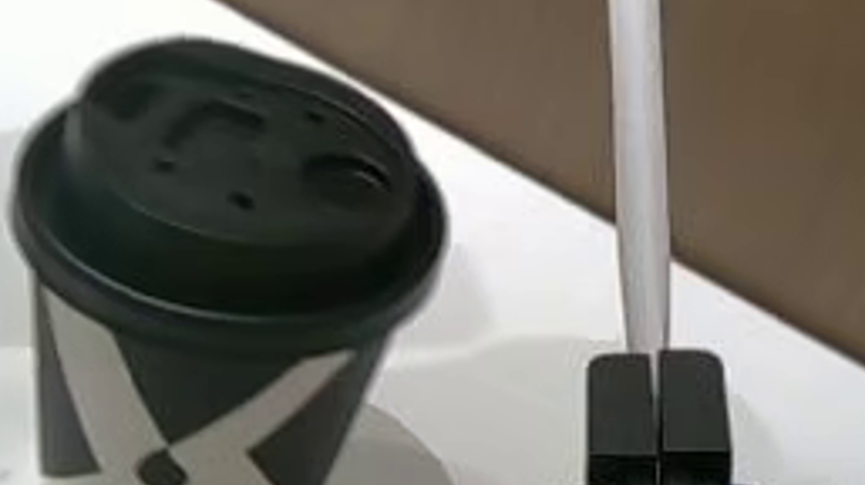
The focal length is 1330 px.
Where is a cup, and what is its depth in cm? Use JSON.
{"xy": [230, 304], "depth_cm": 24.4}
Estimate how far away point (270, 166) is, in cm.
25.9
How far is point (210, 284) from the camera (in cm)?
24.2
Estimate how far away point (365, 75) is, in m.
0.516
